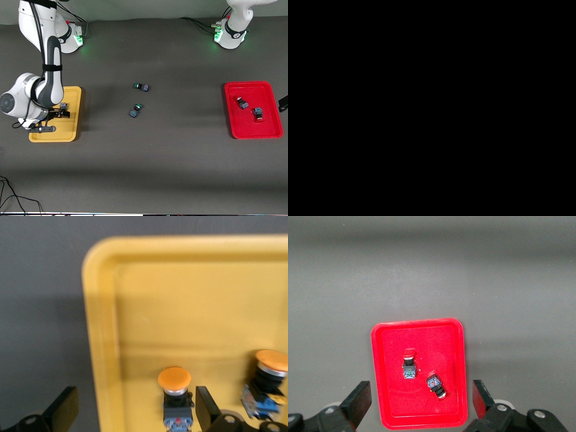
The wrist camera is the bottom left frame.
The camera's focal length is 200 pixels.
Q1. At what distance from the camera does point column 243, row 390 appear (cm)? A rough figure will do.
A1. 26cm

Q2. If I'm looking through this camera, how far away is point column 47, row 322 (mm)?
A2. 259mm

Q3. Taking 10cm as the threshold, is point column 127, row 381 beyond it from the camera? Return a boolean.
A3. true

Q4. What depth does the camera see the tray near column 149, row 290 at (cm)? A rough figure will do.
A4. 23cm

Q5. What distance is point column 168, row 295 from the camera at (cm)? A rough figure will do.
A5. 23cm

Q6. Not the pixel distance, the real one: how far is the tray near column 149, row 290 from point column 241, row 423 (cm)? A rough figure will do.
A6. 16cm

